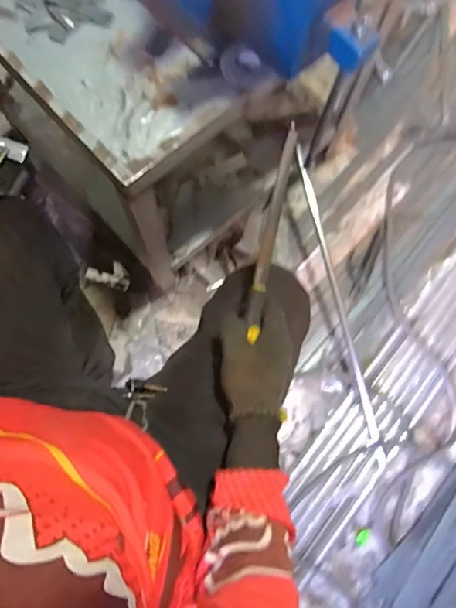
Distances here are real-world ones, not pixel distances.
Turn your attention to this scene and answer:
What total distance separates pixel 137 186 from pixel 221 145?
487mm

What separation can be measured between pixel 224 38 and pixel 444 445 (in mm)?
880

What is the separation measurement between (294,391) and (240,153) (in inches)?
22.40

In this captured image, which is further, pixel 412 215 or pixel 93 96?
pixel 412 215

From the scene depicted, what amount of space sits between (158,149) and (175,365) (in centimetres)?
29.1

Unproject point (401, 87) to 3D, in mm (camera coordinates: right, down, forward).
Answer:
(481, -598, 1221)

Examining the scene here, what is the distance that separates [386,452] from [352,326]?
29.4 cm

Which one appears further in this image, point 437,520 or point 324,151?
point 324,151

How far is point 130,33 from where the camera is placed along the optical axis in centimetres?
63.7

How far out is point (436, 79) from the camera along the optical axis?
48.86 inches

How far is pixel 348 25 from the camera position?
0.52 metres

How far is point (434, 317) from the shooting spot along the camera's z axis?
106.8cm

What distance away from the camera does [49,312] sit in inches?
22.43

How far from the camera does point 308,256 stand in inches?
43.72

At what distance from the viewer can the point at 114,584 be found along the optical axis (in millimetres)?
223

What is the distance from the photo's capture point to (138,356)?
3.399 feet

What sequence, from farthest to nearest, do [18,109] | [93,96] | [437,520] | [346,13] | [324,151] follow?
[324,151]
[18,109]
[437,520]
[93,96]
[346,13]

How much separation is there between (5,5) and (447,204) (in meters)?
1.04

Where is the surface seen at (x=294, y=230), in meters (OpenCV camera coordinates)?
(0.171, -0.189, 1.143)

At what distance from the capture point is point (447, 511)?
3.134 feet

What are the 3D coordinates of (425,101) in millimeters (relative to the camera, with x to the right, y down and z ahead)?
(548, -561, 1222)

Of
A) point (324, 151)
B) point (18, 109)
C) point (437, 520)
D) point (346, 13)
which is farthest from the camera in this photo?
point (324, 151)

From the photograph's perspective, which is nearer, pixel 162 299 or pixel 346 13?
pixel 346 13
